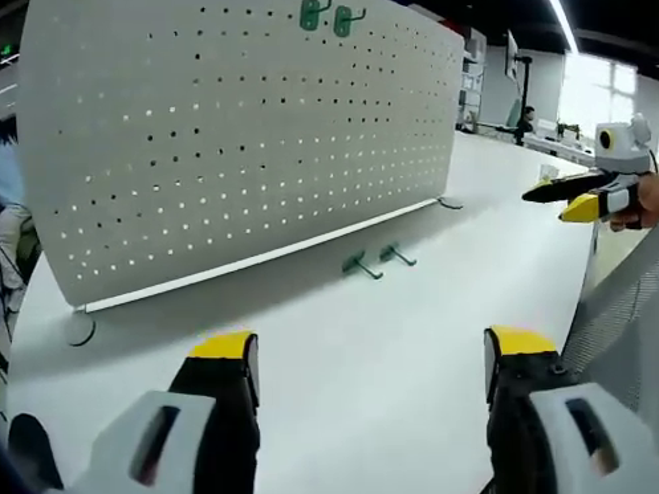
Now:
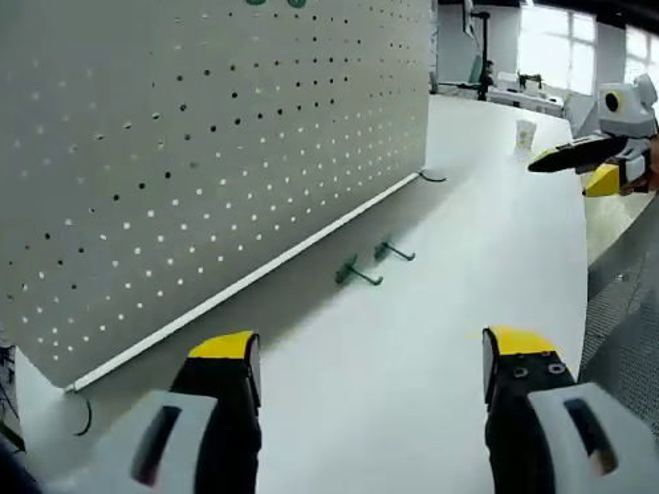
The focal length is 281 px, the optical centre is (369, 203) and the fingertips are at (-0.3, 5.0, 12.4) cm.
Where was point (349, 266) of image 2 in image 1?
[355, 260]
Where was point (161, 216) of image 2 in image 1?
[188, 186]
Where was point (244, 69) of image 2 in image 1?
[290, 81]
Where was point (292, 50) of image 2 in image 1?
[333, 72]
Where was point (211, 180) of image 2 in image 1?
[238, 167]
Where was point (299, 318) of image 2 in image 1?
[302, 295]
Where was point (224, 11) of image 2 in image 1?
[282, 32]
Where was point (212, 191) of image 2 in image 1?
[240, 175]
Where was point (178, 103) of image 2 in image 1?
[221, 100]
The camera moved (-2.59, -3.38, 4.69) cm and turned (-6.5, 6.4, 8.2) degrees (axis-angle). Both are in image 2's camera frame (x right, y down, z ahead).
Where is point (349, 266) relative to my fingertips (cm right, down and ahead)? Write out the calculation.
In image 1: (355, 260)
Lens distortion: small
Without the rotation = (355, 260) rotated by (6.5, -6.4, -8.2) degrees = (330, 232)
Disparity in y = 232 - 266 = -34 px
Pixels from centre = 232 - 203 = 29 px
Depth = (focal length * move down - pixels from centre * move ahead) / disparity = (281 * (-3.38) - 29 * 4.69) / (-34) = (-949.78 - 136.01) / (-34) = -1085.79 / (-34) = 31.9 cm
Right of the camera ≈ -2.4 cm
Down from the camera ≈ 7.4 cm
Offset = (right, down, depth) - fingertips = (-2.4, 7.4, 31.9) - (-0.3, 5.0, 12.4) = (-2.1, 2.4, 19.5) cm
If I closed now, would that point be between the fingertips? no
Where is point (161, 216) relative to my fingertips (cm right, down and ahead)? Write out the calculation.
In image 1: (188, 186)
Lens distortion: too large to triangulate
Estimated depth ≈ 19.5 cm
Right of the camera ≈ -18.1 cm
Down from the camera ≈ 1.1 cm
Offset = (right, down, depth) - fingertips = (-18.1, 1.1, 19.5) - (-0.3, 5.0, 12.4) = (-17.8, -3.9, 7.1) cm
If I closed now, would that point be between the fingertips? no
